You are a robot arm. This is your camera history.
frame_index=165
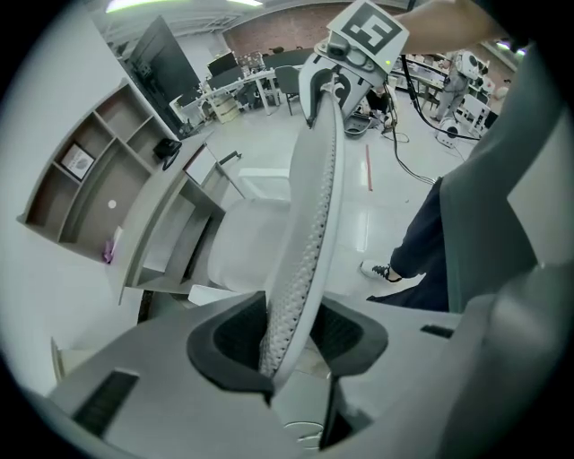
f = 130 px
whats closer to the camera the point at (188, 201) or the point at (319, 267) point at (319, 267)
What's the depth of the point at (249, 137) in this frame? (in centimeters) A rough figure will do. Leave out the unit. 190
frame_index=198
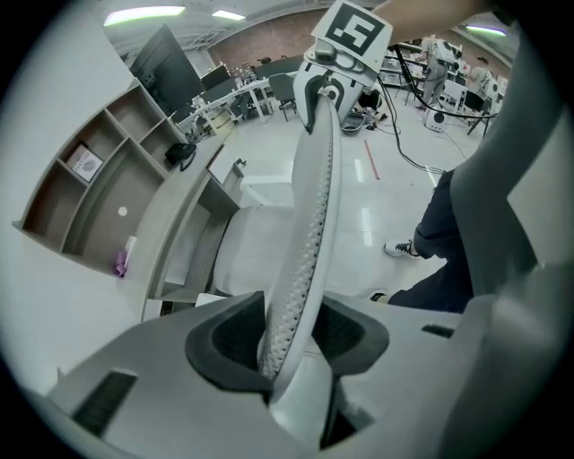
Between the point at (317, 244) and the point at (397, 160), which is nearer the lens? point at (317, 244)
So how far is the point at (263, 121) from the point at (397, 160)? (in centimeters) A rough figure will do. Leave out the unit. 247
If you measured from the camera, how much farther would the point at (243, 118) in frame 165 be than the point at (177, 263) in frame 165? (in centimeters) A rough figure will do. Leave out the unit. 159
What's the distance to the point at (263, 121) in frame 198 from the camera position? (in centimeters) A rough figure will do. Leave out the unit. 231
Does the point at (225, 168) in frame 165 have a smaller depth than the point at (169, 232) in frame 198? no
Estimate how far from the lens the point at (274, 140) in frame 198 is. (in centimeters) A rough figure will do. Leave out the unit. 187
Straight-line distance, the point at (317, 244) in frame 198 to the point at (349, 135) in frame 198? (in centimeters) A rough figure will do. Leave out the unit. 204
